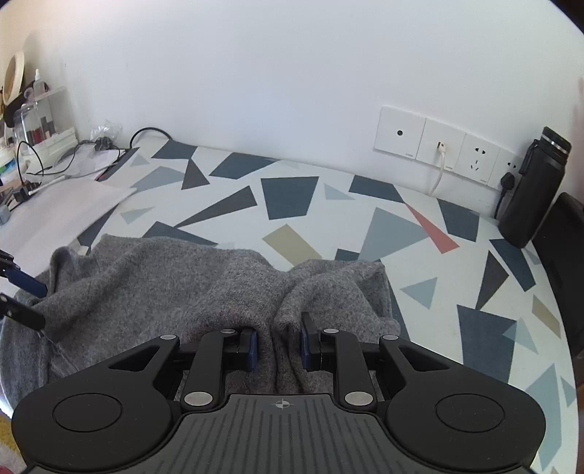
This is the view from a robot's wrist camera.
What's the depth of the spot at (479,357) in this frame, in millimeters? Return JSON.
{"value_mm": 250}
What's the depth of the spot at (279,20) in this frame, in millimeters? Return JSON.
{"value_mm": 369}
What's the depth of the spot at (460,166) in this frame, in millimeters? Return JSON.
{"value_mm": 437}
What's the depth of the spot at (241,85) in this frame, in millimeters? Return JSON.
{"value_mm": 486}
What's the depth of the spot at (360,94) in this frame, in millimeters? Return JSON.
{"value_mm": 430}
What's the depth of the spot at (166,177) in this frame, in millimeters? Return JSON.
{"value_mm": 509}
